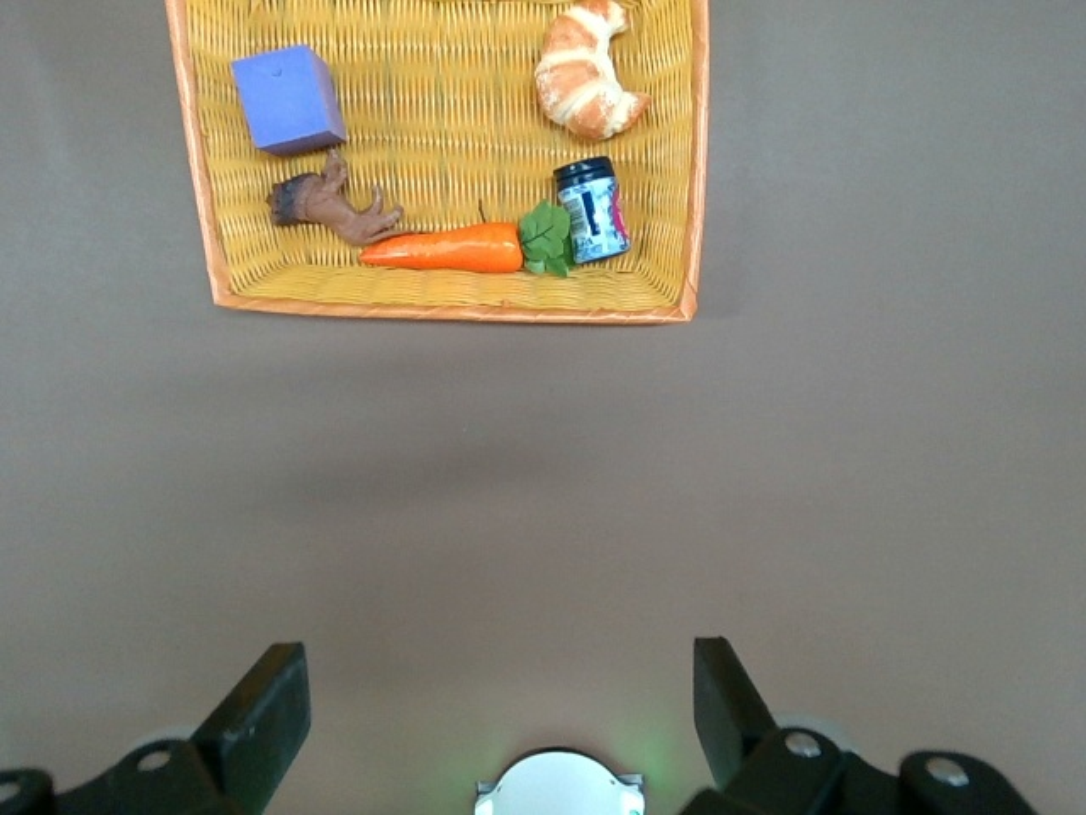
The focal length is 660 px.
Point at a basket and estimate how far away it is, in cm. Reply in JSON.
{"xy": [450, 131], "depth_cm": 55.6}
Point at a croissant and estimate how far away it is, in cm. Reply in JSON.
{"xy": [582, 97], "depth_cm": 50.6}
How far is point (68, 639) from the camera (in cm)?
67.3
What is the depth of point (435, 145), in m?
0.56
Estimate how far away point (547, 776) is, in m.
0.69
